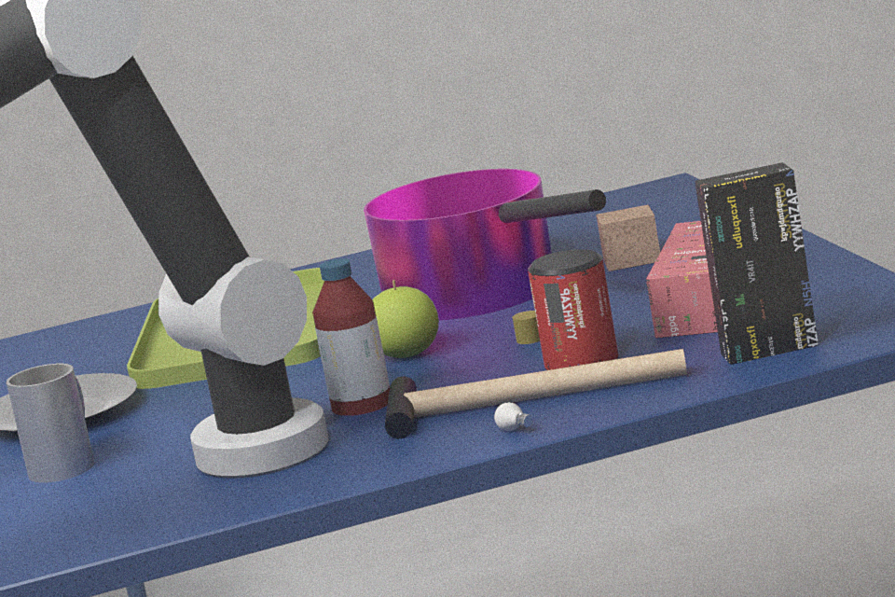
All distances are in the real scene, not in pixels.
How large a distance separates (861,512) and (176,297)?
204.1cm

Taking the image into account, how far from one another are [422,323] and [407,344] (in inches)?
1.06

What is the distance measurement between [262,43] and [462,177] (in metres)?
2.484

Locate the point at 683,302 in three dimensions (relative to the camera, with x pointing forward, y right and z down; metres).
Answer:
(2.524, 0.237, 0.004)

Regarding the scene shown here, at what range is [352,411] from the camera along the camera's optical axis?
2474 mm

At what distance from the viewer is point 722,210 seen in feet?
7.811

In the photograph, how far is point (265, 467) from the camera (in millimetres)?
2347

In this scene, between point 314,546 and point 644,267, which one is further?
point 314,546

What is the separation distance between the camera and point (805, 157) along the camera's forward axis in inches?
204.54

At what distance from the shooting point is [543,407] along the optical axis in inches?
94.43

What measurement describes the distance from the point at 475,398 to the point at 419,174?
294.5 cm

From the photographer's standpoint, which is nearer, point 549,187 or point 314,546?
point 314,546

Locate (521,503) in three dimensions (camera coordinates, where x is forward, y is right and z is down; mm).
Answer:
(4450, 131, 361)

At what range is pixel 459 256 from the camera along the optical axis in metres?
2.710

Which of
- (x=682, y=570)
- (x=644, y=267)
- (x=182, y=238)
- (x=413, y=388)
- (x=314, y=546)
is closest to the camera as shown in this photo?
(x=182, y=238)

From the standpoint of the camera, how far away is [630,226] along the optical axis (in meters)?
2.793

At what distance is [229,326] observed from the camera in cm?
230.7
